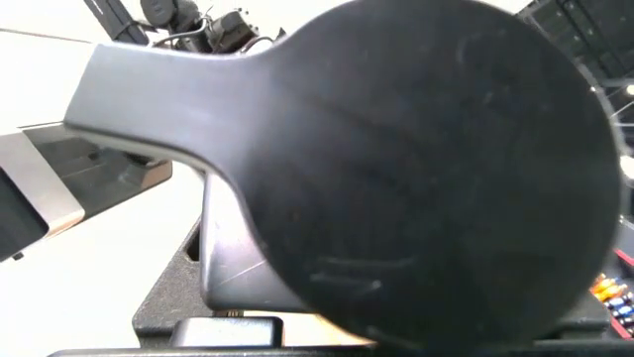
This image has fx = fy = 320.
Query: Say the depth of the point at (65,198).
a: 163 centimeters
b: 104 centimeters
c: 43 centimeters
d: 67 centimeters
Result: c
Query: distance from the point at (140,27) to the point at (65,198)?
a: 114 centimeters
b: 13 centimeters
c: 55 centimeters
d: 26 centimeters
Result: d
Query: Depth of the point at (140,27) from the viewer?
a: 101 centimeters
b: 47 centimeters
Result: b
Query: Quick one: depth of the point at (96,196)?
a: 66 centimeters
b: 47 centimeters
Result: b
